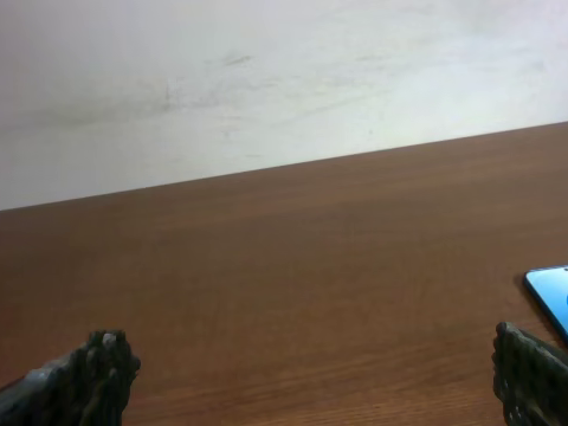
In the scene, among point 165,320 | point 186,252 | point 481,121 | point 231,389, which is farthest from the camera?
point 481,121

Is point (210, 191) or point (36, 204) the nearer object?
point (210, 191)

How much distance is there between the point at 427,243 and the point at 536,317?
0.414 feet

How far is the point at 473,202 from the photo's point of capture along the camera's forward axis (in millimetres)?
438

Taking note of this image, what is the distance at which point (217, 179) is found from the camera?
0.62 meters

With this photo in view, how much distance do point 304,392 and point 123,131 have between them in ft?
1.59

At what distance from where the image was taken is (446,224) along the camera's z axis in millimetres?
411

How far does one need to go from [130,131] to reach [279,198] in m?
0.26

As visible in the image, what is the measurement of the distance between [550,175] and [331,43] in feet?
1.12

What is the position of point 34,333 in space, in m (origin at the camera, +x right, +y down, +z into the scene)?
(-0.236, 0.114, 0.384)

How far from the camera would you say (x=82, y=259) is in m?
0.48

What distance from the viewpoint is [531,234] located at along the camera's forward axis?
1.209ft

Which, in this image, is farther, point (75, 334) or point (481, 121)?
point (481, 121)

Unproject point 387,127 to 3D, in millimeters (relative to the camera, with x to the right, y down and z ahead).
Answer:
(164, -135, 595)

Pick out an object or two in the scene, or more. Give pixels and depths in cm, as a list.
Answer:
- pale wall (294, 71): 55.6 cm

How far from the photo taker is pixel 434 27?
1.721 ft

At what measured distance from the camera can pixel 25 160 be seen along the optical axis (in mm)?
622

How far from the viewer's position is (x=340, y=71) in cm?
55.5
